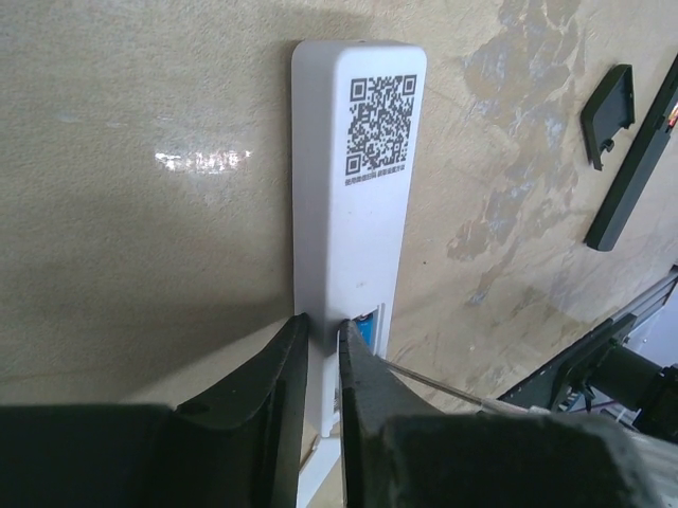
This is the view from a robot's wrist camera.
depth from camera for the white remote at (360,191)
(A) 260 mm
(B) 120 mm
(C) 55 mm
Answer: B
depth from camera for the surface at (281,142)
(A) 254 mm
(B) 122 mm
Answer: B
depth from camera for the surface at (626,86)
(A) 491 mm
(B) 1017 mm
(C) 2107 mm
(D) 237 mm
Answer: D
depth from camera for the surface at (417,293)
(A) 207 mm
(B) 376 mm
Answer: A
